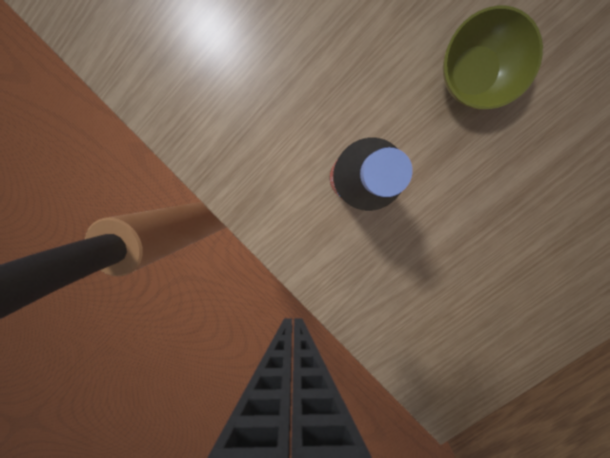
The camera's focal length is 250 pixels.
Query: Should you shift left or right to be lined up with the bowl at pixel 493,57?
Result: Right, I think.
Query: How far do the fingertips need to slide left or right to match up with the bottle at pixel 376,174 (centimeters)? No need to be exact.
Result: Looks like 5 cm right.
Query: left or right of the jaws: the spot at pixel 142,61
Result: My answer: left.
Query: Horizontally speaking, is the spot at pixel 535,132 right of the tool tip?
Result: Yes
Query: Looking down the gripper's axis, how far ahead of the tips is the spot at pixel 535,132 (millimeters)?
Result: 255 mm in the pointing direction.
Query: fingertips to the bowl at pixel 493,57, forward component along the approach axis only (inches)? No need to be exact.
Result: Around 11 in to go.
